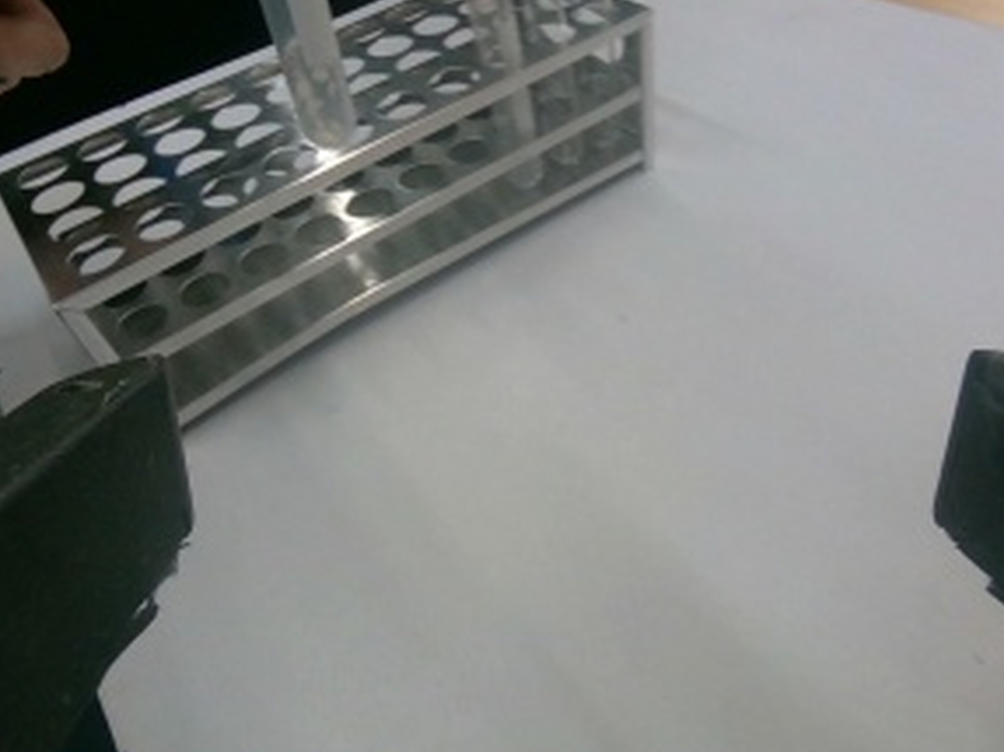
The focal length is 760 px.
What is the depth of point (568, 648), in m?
0.206
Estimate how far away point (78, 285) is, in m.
0.231
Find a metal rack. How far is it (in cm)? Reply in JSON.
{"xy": [232, 260], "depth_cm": 27.8}
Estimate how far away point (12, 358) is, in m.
0.330
